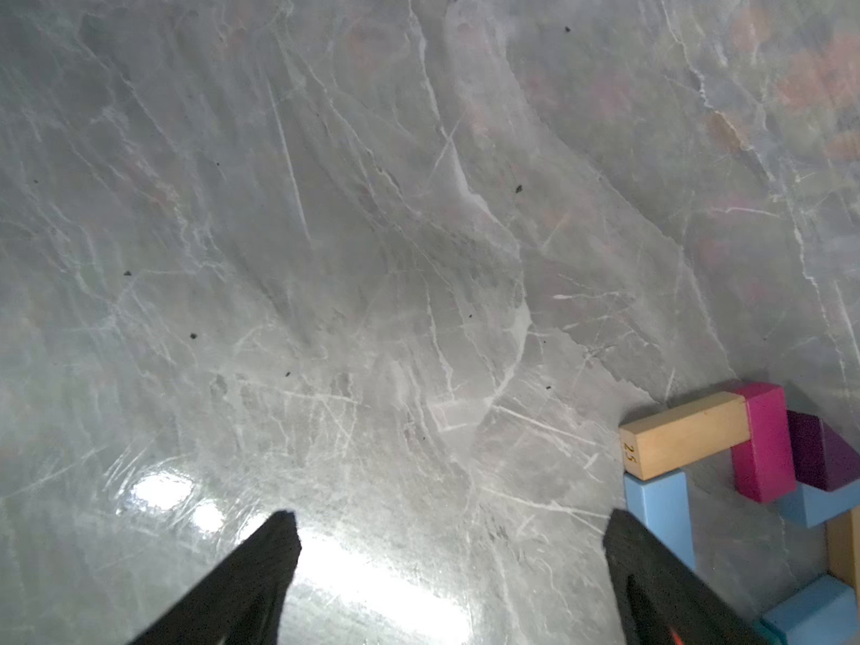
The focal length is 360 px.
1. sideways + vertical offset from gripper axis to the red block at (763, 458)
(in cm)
17.8 cm right and 7.3 cm down.
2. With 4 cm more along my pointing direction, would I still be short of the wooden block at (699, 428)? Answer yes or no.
Yes.
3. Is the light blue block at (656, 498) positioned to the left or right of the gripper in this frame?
Right.
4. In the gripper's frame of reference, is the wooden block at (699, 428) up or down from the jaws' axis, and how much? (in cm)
5.1 cm down.
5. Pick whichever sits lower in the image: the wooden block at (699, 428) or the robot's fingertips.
The robot's fingertips.
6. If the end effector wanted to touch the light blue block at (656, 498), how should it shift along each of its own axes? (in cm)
10.5 cm right, 7.8 cm down and 7.1 cm forward.
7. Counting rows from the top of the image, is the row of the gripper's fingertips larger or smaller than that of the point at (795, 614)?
Smaller.
